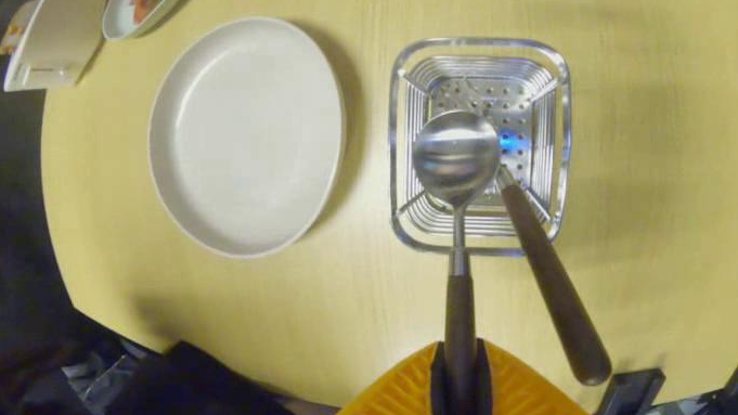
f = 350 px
what depth is the surface at 366,126 at
Report lengths in millimetres. Number only.
Answer: 259
what depth is the surface at 619,63 at
Report lengths in millimetres. Number only.
Answer: 190
what depth is the surface at 688,14 at
Report lengths in millimetres. Number only.
Answer: 156
what depth is the surface at 736,313 at
Report lengths in millimetres. Number only.
Answer: 183
what depth is the surface at 660,147 at
Report lengths in millimetres. Number only.
Answer: 193
what depth is the surface at 340,311 at
Report lengths in millimetres. Number only.
Answer: 300
Find the distance between the surface at 505,307 and the camera. Report lengths in millimetres. Number only.
Answer: 252
